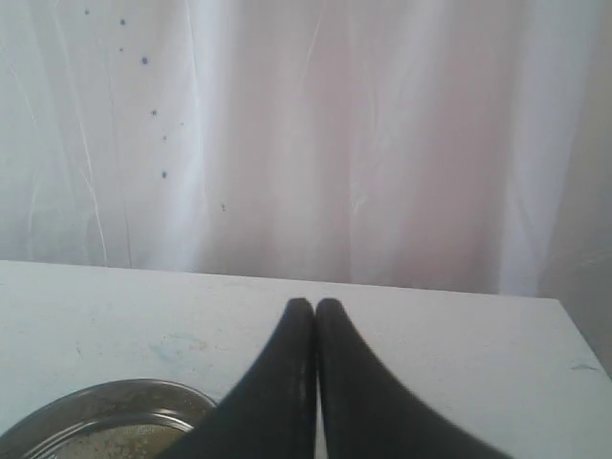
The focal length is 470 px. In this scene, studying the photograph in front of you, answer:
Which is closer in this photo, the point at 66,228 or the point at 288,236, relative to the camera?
the point at 288,236

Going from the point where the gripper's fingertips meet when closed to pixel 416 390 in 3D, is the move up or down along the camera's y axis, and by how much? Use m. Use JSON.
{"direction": "down", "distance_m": 0.166}

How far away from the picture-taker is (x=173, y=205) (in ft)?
2.650

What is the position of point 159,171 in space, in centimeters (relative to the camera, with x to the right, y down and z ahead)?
(-24.5, -6.4, 79.5)

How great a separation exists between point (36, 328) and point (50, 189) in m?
0.306

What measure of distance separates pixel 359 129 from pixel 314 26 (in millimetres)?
161

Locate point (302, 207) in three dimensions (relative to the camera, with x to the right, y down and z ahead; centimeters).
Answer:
(-0.4, -0.5, 77.0)

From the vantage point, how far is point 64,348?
583mm

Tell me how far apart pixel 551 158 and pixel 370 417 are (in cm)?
73.1

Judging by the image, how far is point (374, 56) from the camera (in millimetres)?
678

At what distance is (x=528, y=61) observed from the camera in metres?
0.653

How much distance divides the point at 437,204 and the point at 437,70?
203 millimetres

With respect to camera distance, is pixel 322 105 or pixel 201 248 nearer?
pixel 322 105

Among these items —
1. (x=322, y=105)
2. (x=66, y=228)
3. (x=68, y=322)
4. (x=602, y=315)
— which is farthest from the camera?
(x=66, y=228)

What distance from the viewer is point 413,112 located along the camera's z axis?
2.291ft

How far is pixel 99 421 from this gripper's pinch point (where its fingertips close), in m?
0.416

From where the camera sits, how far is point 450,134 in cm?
70.3

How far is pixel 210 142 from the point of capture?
760mm

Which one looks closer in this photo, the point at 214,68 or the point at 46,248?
the point at 214,68

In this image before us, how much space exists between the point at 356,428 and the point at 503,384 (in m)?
0.546

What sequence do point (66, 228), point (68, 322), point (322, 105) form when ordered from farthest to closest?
point (66, 228) > point (322, 105) > point (68, 322)

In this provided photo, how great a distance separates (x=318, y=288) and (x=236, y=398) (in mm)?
653

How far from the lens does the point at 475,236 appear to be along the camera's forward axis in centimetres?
75.9

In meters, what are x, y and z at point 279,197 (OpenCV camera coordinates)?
(-0.041, -0.020, 0.770)

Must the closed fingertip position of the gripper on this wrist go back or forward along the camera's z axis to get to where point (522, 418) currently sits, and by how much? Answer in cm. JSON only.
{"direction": "forward", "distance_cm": 37.0}

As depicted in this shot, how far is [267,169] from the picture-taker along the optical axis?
75.8 centimetres

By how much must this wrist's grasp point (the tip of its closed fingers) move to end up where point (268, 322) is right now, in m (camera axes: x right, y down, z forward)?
(-0.051, 0.119, 0.516)
